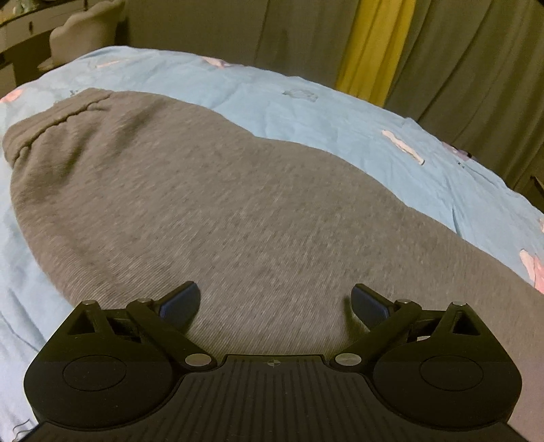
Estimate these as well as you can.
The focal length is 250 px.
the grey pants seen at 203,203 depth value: 18.4cm.
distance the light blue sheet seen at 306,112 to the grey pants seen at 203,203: 26.8cm.
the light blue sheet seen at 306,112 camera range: 37.0cm.
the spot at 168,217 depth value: 17.0cm.
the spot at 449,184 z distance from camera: 35.2cm.
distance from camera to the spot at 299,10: 83.7cm.
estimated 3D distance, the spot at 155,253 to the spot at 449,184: 43.4cm.
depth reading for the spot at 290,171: 22.1cm.
